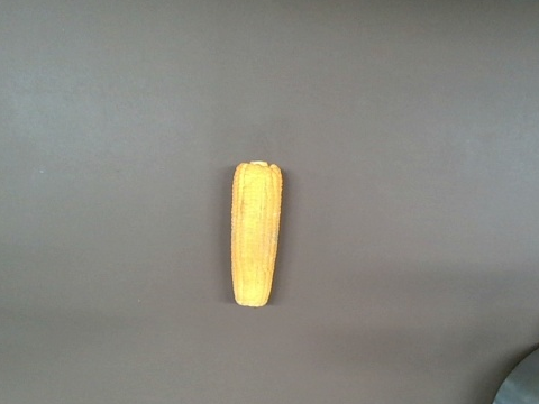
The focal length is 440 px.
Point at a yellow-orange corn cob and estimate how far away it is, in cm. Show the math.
Position in the image: (255, 233)
Edge pixels: (250, 306), (259, 161)
Apparent span = sqrt((259 - 250)^2 + (306 - 161)^2) = 145 px
Physical span: about 15.5 cm
Distance = focal length * physical span / apparent span = 440 * 15.5 / 145 = 47.0 cm
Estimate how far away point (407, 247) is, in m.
0.505
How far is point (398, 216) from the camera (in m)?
0.497
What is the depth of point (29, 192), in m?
0.469
